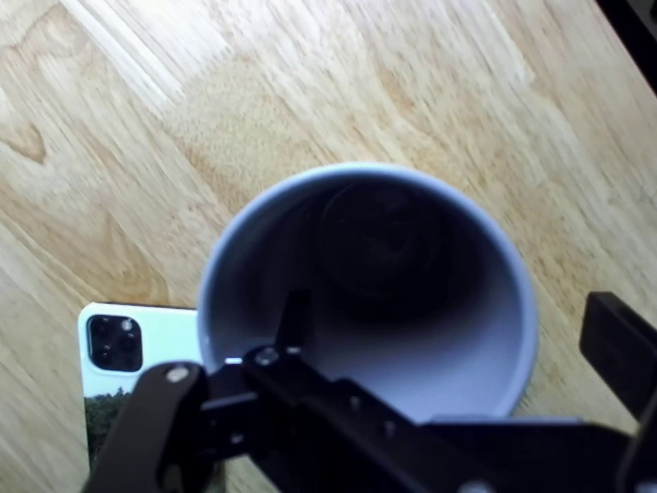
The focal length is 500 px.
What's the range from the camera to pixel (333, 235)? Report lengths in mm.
Pixel (333, 235) sits about 251 millimeters away.

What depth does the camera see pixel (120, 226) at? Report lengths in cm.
It's about 26.6 centimeters away.

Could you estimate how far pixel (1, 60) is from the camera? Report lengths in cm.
It's 25.5 centimeters away.

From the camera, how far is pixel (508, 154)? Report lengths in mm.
The camera is 232 millimeters from pixel (508, 154).

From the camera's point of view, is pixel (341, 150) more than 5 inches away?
yes

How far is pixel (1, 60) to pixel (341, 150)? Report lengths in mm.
About 172 millimeters apart.

